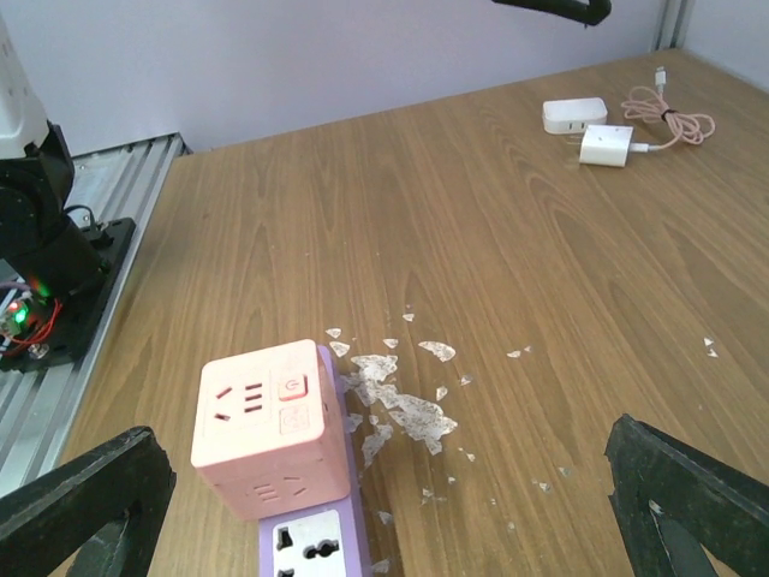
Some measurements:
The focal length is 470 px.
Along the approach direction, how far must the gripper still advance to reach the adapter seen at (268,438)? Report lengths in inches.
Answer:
3.2 inches
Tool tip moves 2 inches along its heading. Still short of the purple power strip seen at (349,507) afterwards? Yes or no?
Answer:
yes
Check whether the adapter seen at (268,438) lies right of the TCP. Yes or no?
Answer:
no
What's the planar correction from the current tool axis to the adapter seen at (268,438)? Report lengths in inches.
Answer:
left: 2.0 inches; down: 2.9 inches
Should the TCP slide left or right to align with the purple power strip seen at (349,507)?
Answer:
left
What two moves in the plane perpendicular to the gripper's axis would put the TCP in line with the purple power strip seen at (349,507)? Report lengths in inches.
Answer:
left: 0.8 inches; down: 5.1 inches
